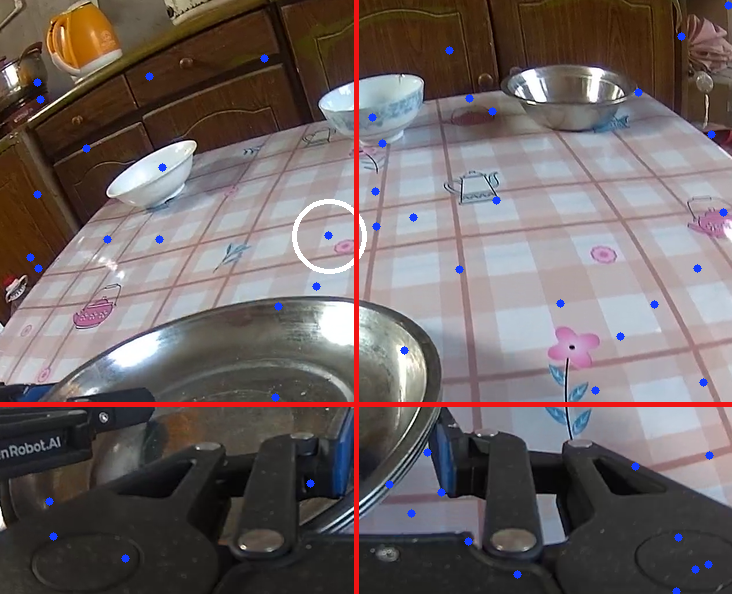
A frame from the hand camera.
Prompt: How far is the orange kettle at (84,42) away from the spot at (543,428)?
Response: 128.6 centimetres

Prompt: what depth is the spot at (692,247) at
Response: 25.0 centimetres

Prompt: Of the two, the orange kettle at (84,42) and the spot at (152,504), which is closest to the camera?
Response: The spot at (152,504)

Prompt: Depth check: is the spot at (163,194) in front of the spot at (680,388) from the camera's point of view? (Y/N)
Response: N

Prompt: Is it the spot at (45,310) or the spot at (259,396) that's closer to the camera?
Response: The spot at (259,396)

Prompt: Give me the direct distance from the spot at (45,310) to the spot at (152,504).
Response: 52.9 centimetres

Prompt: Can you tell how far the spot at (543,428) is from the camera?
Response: 19.4 centimetres

